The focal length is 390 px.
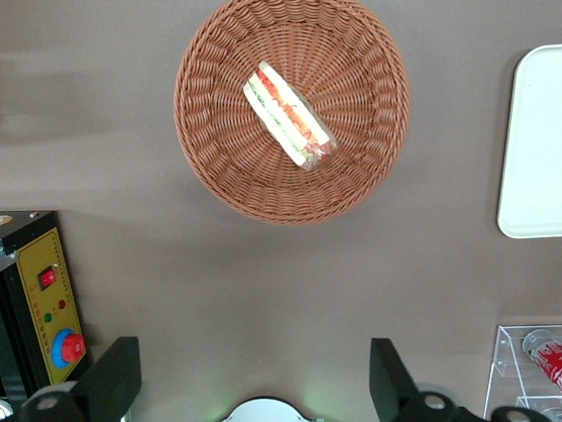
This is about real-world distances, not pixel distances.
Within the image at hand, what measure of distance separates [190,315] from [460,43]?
0.569 metres

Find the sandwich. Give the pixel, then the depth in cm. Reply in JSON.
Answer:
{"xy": [291, 117], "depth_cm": 44.9}

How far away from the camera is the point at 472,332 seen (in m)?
0.640

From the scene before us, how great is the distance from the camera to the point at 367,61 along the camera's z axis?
49.5 centimetres

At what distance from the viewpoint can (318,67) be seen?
0.508 meters

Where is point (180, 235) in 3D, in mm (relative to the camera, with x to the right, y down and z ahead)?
(-156, 38, 608)

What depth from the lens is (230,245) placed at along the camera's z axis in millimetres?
609

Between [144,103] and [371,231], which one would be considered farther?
[371,231]

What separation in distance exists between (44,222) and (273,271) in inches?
13.70

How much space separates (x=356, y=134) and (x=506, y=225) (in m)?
0.267

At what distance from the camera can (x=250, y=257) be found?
24.18 inches

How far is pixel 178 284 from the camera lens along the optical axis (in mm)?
635

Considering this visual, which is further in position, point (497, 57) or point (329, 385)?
point (329, 385)

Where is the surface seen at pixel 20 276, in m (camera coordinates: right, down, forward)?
(-0.347, 0.087, 0.523)

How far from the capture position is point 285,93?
0.461 meters

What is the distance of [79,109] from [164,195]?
0.166 m

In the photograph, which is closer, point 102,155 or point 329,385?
point 102,155

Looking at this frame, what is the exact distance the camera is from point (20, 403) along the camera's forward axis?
55.4 cm
